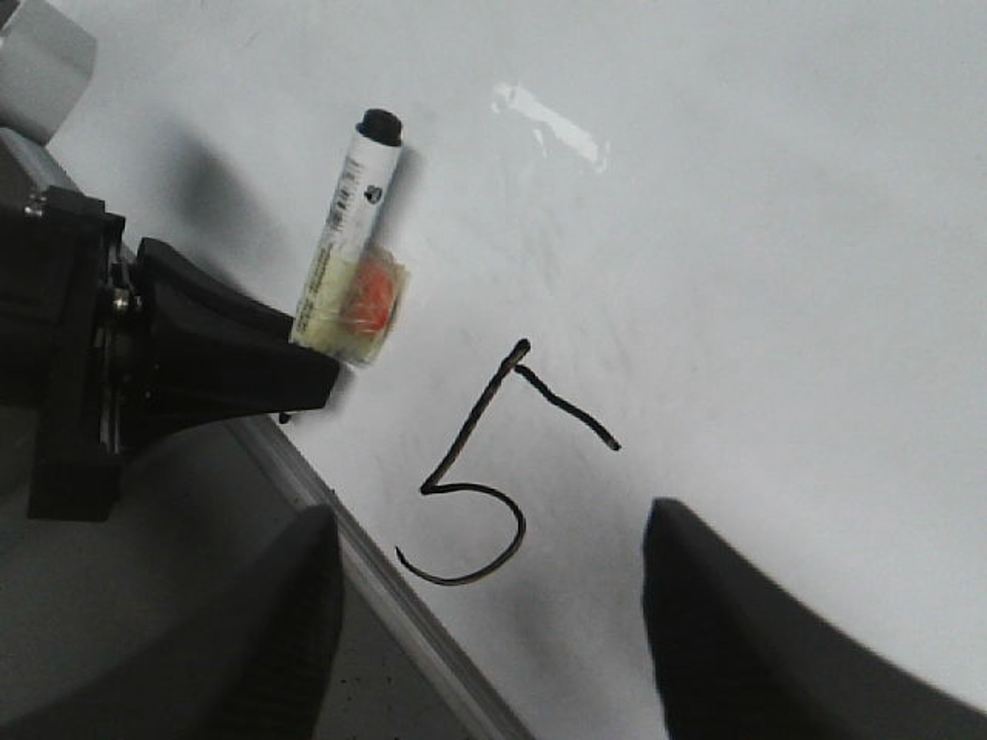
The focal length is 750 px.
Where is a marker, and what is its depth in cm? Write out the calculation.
Pixel: (375, 145)
Edge pixels: (309, 346), (387, 111)
Apparent span = √((387 - 309)² + (346 - 111)²) = 248 px
True span ≈ 8.9 cm
Distance = focal length · true span / apparent span = 750 · 8.9 / 248 = 26.9 cm
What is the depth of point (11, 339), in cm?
21.2
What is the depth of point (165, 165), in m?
0.365
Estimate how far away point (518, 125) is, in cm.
25.1
